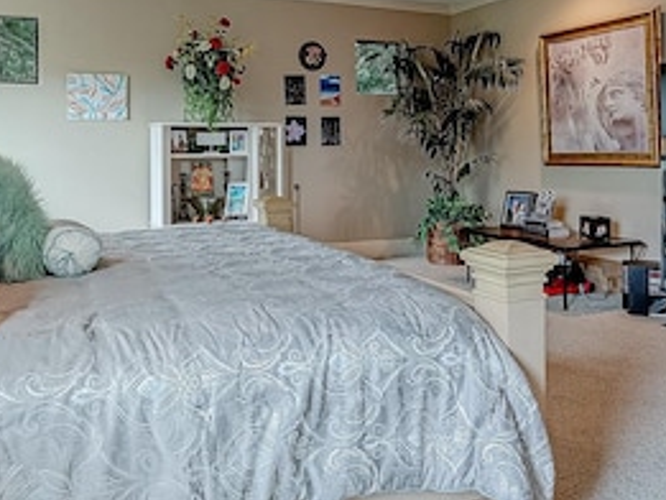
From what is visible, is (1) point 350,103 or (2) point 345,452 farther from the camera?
(1) point 350,103

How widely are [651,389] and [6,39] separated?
15.2 ft

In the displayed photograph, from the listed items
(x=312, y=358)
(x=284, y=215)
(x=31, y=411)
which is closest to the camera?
(x=31, y=411)

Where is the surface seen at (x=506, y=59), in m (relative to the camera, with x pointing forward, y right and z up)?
(5.74, 1.52, 1.70)

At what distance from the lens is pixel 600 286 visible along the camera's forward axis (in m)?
5.30

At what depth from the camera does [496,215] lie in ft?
20.2

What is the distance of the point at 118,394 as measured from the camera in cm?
141

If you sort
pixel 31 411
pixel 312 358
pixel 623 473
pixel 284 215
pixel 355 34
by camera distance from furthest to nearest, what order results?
1. pixel 355 34
2. pixel 284 215
3. pixel 623 473
4. pixel 312 358
5. pixel 31 411

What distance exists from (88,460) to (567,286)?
4.15 metres

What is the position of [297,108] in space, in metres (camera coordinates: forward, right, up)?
(5.82, -0.33, 1.30)

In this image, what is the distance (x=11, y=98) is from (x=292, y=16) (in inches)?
96.5

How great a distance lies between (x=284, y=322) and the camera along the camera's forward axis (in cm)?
164

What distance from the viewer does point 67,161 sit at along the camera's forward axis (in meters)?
4.94

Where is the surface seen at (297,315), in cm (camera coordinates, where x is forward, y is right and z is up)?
(167, -9, -15)

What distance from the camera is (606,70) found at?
4875mm

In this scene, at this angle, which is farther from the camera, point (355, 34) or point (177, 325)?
point (355, 34)

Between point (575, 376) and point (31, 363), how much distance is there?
2.68 m

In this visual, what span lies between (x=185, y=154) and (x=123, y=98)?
672mm

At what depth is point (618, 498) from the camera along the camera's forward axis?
228cm

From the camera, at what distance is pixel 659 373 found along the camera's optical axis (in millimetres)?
3457

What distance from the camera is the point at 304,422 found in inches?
62.8

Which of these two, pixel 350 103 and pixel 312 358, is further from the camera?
pixel 350 103

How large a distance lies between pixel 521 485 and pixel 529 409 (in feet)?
0.59
